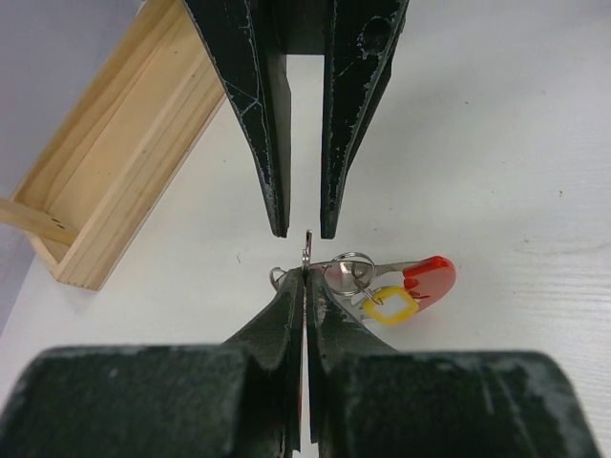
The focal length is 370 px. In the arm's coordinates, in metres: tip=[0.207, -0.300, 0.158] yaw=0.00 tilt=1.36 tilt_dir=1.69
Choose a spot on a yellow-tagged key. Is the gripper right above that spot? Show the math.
Yellow-tagged key: at (385, 293)
Spot straight below the gripper: (408, 331)
Offset right in the image ≈ 0.019 m (measured in the arm's xy plane; from this camera angle, the point appears left of the landing spot)
Offset up in the image ≈ 0.000 m
Image right, in the arm's axes = (cos(yaw), sin(yaw)) = (cos(0.00), sin(0.00)) = (1.000, 0.000)
Image up, in the arm's axes = (-sin(yaw), cos(yaw)) = (0.000, 1.000)
Move = offset right * image right + offset up * image up = 0.019 * (1.000, 0.000) + 0.000 * (0.000, 1.000) = (0.019, 0.000) m
New position = tip + move = (0.207, -0.300) + (0.019, 0.000) = (0.226, -0.300) m
Length of the move = sqrt(0.019^2 + 0.000^2) = 0.019 m
Lined up (within 0.02 m)? 0.019 < 0.02, so yes
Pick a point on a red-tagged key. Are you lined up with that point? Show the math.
Red-tagged key: at (430, 281)
Spot straight below the gripper: (408, 331)
Offset right in the image ≈ 0.038 m
Offset up in the image ≈ 0.006 m
Image right, in the arm's axes = (cos(yaw), sin(yaw)) = (cos(0.00), sin(0.00)) = (1.000, 0.000)
Image up, in the arm's axes = (-sin(yaw), cos(yaw)) = (0.000, 1.000)
Move = offset right * image right + offset up * image up = 0.038 * (1.000, 0.000) + 0.006 * (0.000, 1.000) = (0.038, 0.006) m
New position = tip + move = (0.207, -0.300) + (0.038, 0.006) = (0.245, -0.294) m
Length of the move = sqrt(0.038^2 + 0.006^2) = 0.038 m
Lined up (within 0.02 m)? 0.038 >= 0.02, so no
